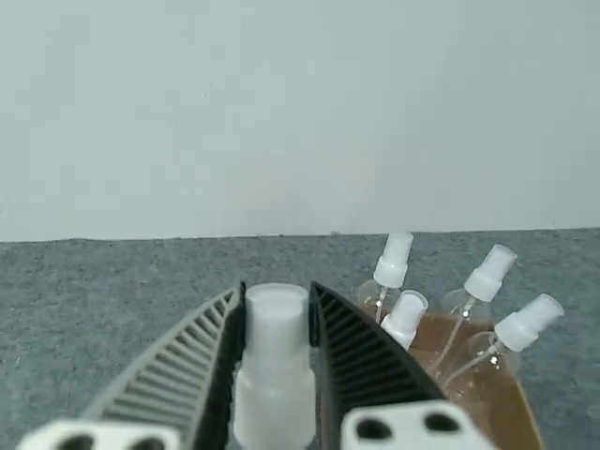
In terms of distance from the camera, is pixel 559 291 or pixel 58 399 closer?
pixel 58 399

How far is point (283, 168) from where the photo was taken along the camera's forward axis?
500mm

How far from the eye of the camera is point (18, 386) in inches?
13.11

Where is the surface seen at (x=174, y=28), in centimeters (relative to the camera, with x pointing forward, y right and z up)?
(39.1, -10.7, 17.7)

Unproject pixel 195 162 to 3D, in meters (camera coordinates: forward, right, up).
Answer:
(0.476, -0.108, 0.067)

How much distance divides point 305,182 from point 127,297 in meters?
0.236

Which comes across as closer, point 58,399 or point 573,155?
point 58,399

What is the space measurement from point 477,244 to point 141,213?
1.408 ft

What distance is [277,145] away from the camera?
1.582 feet

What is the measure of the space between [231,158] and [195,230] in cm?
10.3

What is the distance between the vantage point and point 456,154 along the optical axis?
524mm

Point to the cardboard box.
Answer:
[487,393]

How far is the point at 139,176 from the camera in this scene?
1.545 feet

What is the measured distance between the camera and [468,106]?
0.483 meters

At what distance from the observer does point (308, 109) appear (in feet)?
1.509

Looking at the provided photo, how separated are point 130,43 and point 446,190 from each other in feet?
1.337

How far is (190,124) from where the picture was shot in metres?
0.451
